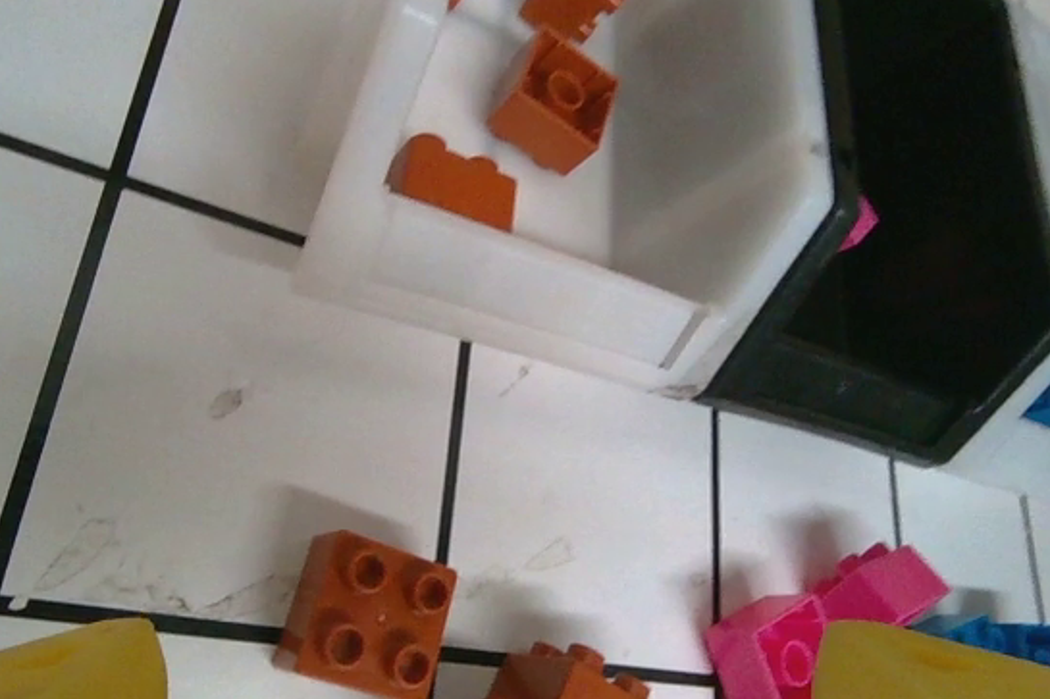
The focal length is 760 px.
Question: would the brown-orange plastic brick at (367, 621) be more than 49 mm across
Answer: No.

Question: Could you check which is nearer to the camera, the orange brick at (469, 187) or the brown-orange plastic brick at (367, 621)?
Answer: The brown-orange plastic brick.

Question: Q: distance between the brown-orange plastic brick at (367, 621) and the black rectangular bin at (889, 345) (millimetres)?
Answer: 230 mm.

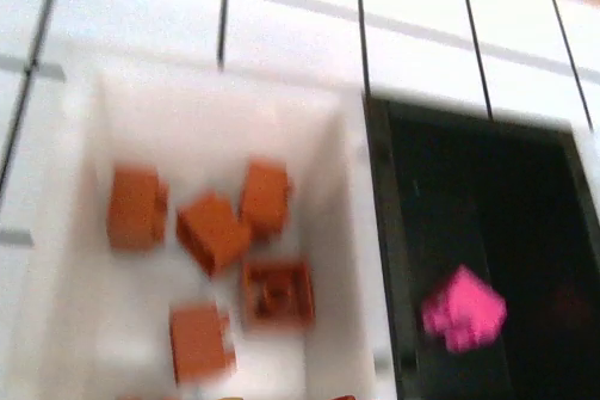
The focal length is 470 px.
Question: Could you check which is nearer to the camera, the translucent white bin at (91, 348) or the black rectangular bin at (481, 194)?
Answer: The translucent white bin.

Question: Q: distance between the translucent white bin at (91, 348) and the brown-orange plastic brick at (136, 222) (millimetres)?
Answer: 58 mm.

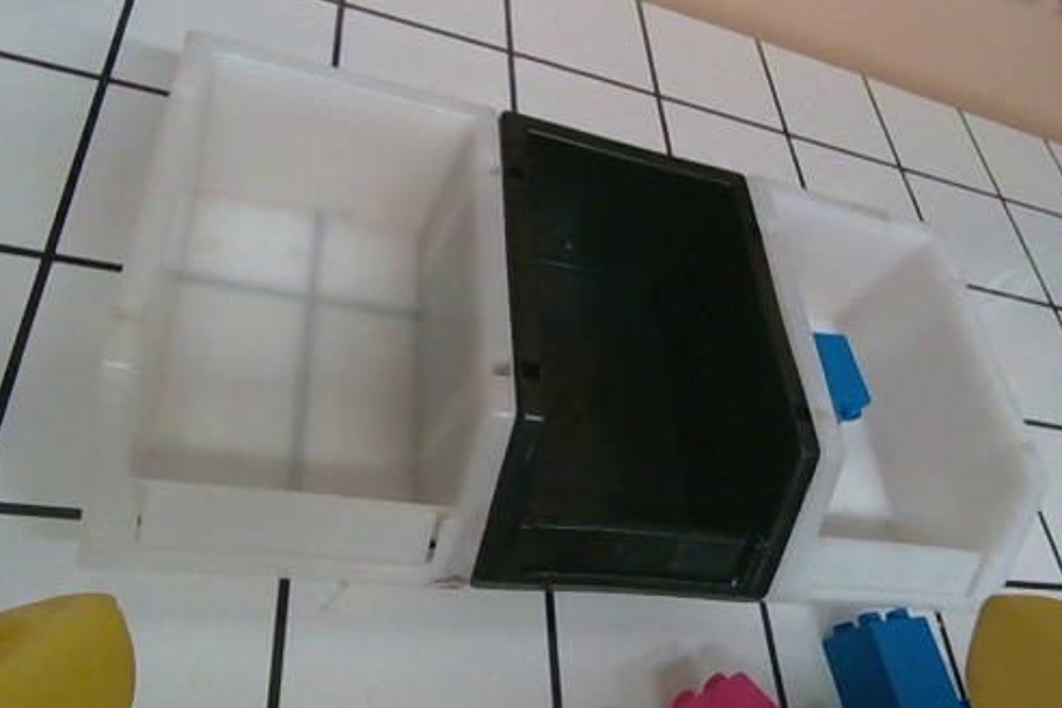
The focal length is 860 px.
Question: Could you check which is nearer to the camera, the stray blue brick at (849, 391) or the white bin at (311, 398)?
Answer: The white bin.

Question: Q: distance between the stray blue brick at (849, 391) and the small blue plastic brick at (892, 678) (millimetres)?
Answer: 131 mm.

